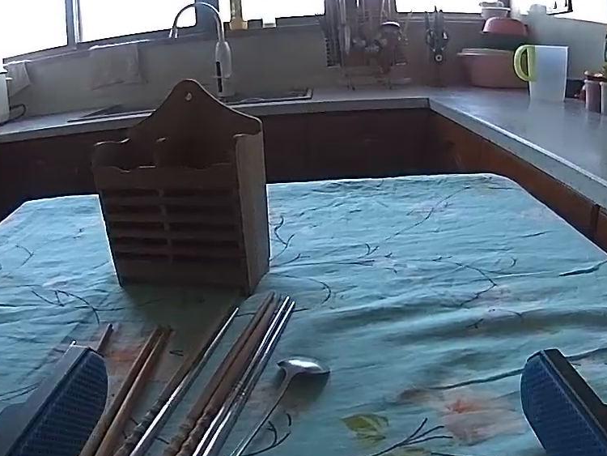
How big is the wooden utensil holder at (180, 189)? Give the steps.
Real size ≈ 18.6 cm
Edge pixels: (173, 89), (186, 285)
Apparent size = √((186 − 173)² + (285 − 89)²) = 196 px
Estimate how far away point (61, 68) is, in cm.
190.1
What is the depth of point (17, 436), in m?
0.069
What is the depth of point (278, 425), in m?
0.269
